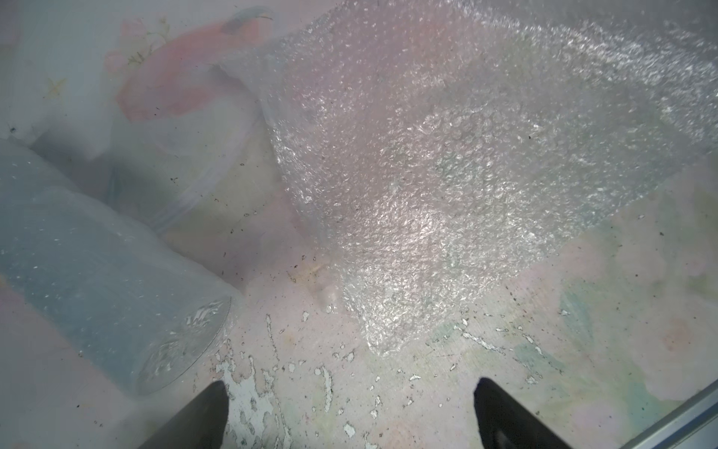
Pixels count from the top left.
The camera is separated from point column 136, row 262 by 0.179 meters.
The camera is separated from point column 329, row 274 by 0.243 meters.
The camera is separated from point column 584, row 408 by 0.233 meters.
The camera is separated from point column 627, row 340 by 0.233 meters.
The camera is separated from point column 55, row 33 by 0.264 meters.
